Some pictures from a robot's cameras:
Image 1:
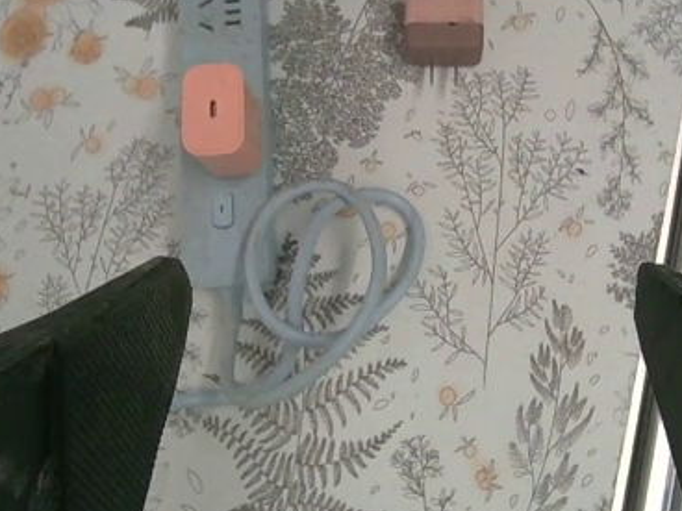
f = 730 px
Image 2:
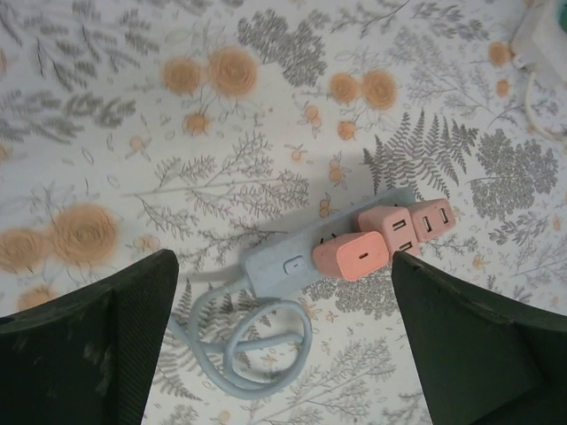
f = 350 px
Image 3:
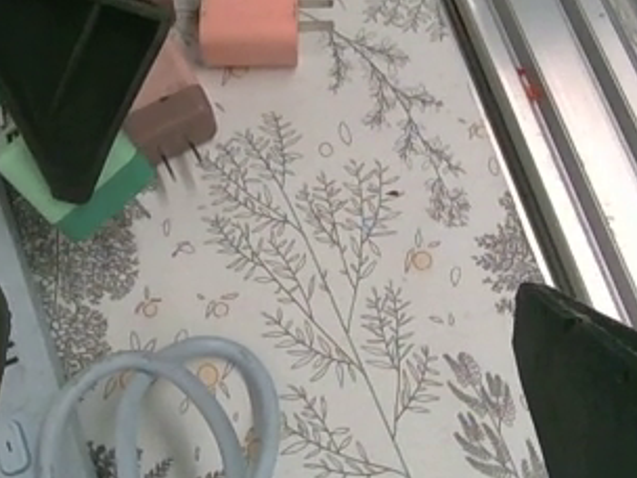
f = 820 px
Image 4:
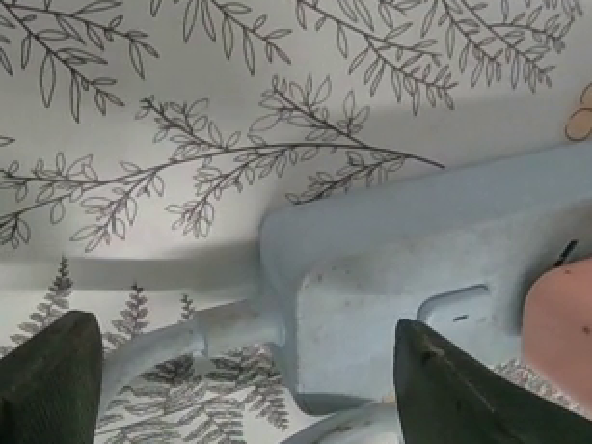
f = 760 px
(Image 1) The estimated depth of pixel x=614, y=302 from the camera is 36.2 centimetres.
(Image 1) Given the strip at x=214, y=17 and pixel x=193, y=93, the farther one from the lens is the strip at x=214, y=17.
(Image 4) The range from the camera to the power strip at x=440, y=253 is 16.2 centimetres.
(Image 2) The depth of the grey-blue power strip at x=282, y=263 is 27.9 centimetres.
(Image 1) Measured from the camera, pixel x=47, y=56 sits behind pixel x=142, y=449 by 28.7 centimetres.
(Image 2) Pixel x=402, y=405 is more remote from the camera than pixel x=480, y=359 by 28.0 centimetres.
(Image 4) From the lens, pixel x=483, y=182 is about 18.0 centimetres away.
